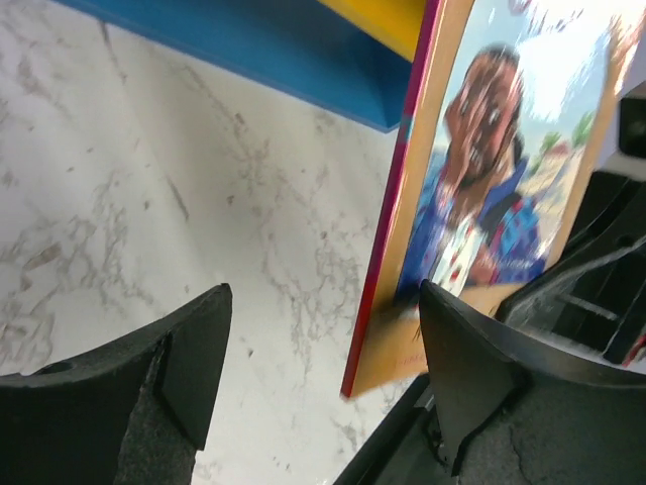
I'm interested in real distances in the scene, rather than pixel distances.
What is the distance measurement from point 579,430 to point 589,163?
0.17 meters

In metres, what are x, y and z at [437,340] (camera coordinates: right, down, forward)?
(0.034, 0.030, 0.123)

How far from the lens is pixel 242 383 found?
35.3 centimetres

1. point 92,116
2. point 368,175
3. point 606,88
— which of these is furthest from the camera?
point 368,175

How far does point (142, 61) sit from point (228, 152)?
0.11m

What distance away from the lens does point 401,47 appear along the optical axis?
44.7cm

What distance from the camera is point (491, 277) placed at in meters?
0.17

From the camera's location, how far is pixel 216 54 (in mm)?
421

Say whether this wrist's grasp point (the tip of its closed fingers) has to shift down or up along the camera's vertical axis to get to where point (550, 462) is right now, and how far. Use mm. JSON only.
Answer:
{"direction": "down", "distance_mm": 18}

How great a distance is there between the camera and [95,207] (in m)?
0.30

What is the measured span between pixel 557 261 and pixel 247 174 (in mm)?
309

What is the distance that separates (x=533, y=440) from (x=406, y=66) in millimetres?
641

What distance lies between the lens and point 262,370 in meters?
0.37

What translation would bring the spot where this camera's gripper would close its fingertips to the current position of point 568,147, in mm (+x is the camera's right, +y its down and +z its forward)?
(109, -62, 25)

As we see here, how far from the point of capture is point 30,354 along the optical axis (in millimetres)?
253

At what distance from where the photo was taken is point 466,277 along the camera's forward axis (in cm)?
16.5

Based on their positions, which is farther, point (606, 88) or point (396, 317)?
point (606, 88)

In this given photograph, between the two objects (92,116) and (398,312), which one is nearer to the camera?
(398,312)

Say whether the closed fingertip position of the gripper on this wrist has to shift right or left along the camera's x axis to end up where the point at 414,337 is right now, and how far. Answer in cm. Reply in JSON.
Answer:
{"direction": "right", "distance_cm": 3.6}

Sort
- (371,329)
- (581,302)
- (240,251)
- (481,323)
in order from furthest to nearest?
(240,251), (581,302), (371,329), (481,323)

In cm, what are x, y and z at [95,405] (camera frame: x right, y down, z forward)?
(-3.8, 2.6, 6.3)

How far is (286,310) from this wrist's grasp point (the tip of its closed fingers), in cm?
26.8

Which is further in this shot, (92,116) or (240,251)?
(240,251)

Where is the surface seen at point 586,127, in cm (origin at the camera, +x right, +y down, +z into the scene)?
(11.7, -5.3, 17.7)

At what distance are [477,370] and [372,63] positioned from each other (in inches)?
25.81

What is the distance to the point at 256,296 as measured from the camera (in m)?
0.39

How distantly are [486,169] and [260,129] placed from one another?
346 millimetres
